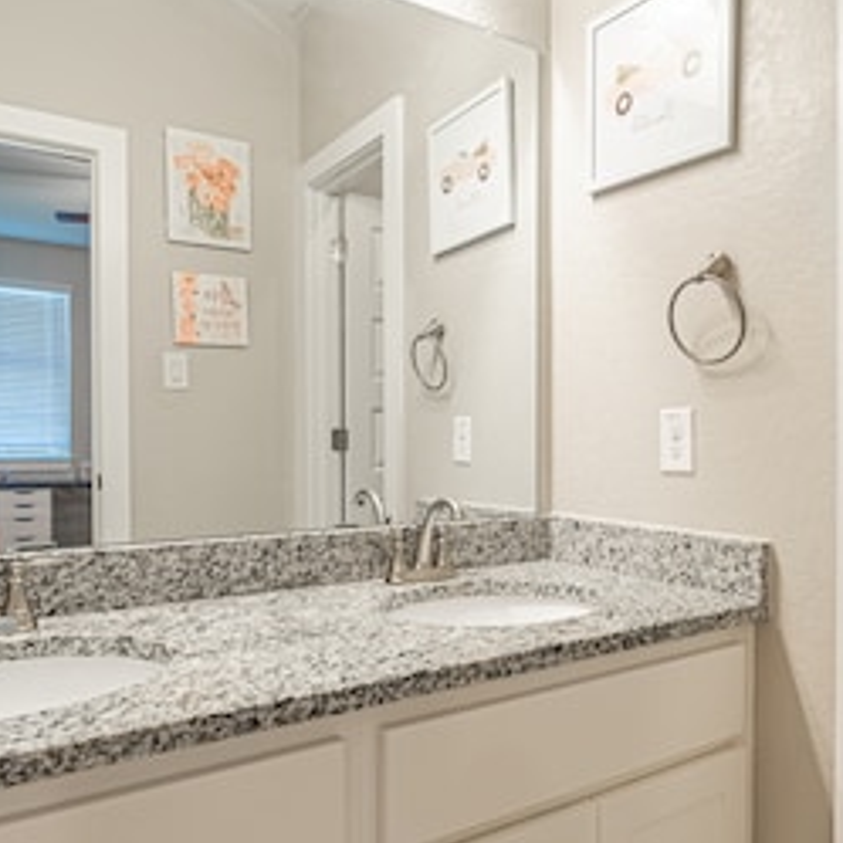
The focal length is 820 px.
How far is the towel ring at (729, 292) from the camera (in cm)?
144.8
